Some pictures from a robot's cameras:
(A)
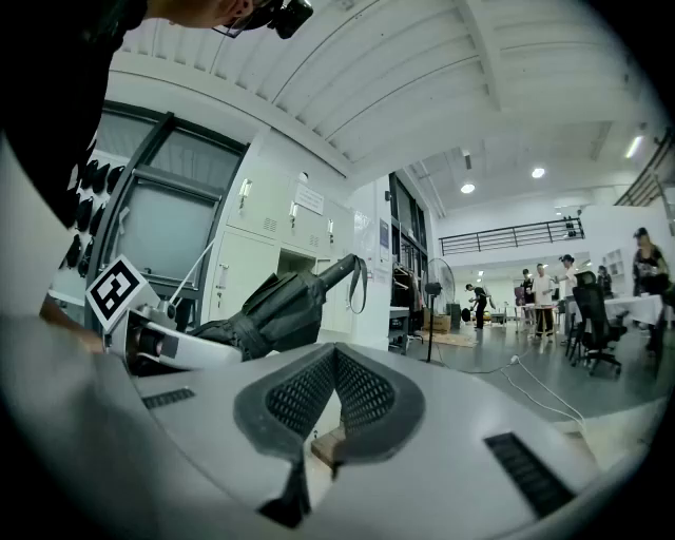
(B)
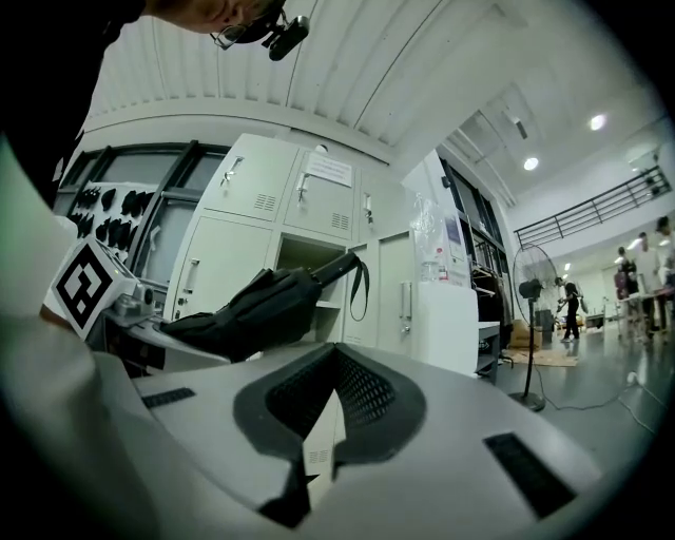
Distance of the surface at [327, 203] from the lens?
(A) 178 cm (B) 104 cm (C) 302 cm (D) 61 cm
(D)
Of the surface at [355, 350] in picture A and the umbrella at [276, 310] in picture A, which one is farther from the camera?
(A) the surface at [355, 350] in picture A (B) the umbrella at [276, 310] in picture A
(B)
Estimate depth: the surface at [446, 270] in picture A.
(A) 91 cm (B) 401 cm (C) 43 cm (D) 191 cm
(D)
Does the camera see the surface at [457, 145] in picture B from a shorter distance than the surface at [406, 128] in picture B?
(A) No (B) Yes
(A)
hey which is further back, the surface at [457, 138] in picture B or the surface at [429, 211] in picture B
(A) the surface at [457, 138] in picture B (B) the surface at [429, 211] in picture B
(A)
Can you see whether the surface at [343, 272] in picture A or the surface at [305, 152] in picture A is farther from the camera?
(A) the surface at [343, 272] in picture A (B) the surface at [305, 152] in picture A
(B)
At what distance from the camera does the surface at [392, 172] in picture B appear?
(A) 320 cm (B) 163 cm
(B)
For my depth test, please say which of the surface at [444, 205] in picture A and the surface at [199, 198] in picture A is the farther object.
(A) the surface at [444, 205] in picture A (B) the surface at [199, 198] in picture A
(A)
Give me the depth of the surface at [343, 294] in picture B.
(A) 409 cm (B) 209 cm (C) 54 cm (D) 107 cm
(C)
